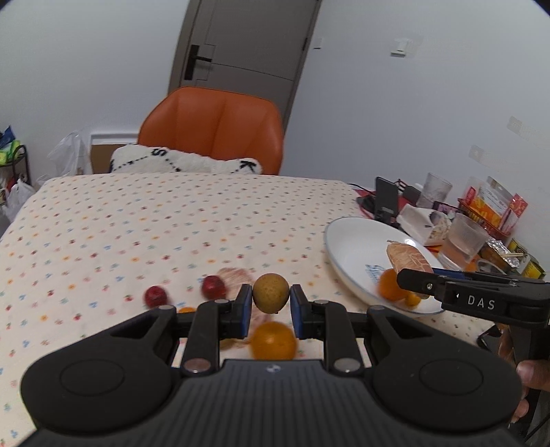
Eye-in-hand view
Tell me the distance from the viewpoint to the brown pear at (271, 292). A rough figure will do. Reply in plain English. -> From where the picture was taken, the brown pear at (271, 292) is about 15 cm away.
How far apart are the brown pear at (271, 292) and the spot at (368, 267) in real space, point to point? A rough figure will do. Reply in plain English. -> The vector from the brown pear at (271, 292) to the spot at (368, 267) has a length of 24 cm.
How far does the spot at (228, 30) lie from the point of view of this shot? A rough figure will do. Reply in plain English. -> The spot at (228, 30) sits 122 cm from the camera.
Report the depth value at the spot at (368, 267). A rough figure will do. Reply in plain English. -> The spot at (368, 267) sits 34 cm from the camera.
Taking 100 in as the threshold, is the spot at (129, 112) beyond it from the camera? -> No.
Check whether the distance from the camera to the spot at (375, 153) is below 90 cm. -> No.
